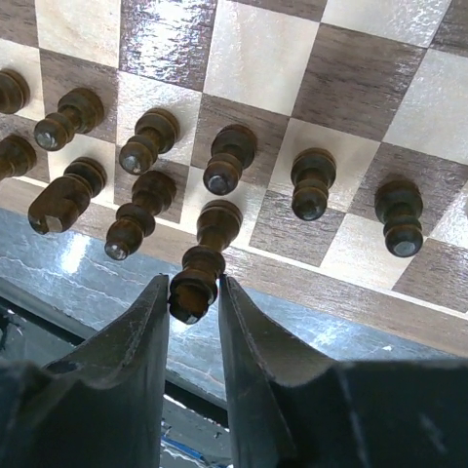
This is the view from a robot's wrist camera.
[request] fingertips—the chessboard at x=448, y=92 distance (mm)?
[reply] 99 mm.
